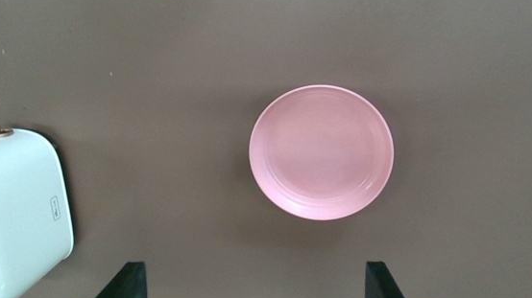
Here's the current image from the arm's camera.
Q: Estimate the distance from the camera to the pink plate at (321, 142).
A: Around 53.3 cm
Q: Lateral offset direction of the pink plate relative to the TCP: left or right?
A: Right
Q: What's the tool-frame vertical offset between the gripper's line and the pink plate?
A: Up 1.2 cm
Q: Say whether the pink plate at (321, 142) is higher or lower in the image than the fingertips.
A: Higher
